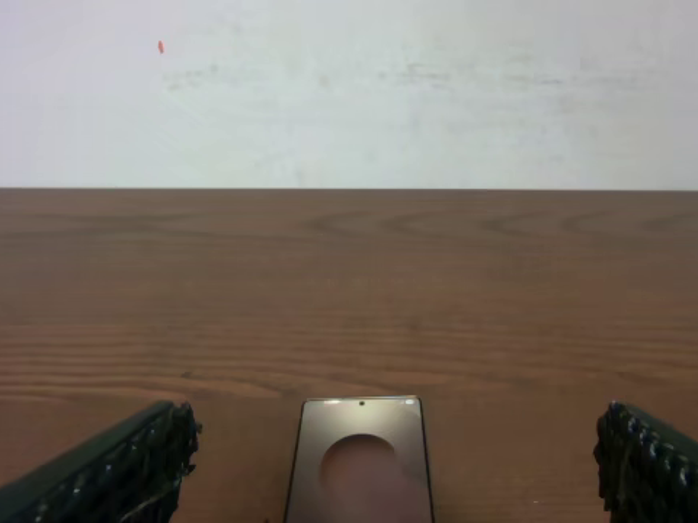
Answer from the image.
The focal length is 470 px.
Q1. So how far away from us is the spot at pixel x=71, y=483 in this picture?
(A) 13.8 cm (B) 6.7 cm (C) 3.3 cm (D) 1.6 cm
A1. (B)

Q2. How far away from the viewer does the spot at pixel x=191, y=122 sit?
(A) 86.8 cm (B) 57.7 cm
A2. (B)

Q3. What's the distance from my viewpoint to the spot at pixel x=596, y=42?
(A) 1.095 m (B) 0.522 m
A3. (B)

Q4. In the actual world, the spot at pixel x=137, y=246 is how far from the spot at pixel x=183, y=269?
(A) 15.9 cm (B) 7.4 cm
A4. (B)

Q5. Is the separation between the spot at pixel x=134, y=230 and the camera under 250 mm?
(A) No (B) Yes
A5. (A)

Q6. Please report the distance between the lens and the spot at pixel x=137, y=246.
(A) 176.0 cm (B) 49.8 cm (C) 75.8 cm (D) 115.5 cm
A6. (B)

